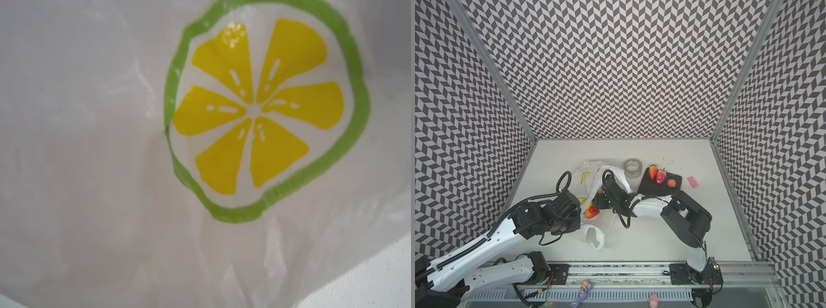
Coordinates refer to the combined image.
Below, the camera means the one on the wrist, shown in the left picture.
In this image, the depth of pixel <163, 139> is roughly 20.5 centimetres.
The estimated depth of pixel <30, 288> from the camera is 18.5 centimetres.
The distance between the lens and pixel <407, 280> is 29.0 centimetres.
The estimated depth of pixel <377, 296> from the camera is 28.2 centimetres.
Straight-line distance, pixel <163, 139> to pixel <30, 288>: 14.4 centimetres.
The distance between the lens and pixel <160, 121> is 20.5 centimetres.
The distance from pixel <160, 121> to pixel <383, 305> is 30.6 centimetres.
